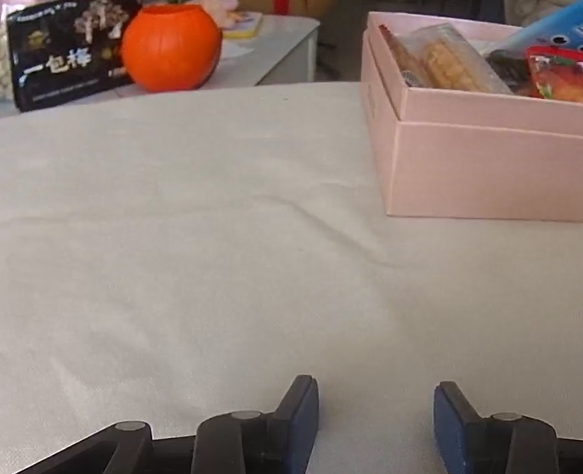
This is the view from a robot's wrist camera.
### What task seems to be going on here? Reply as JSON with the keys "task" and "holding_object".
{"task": "unclear, perhaps about to pick up or place something on the table", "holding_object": false}

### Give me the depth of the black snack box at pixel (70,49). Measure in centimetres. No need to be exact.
74

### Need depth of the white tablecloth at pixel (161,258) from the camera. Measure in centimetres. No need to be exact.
23

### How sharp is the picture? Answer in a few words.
Rather soft, with little fine detail.

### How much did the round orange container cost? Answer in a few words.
Can't tell from the photo.

